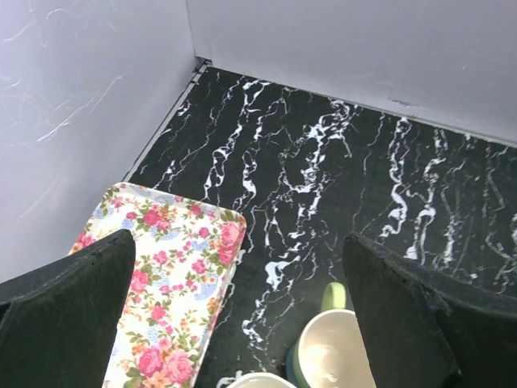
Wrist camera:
the green cup at <326, 363> lateral offset from the jaws = right: 9.7 centimeters
forward distance from the fingertips along the tool axis to the green cup at <326, 363> = 2.6 centimeters
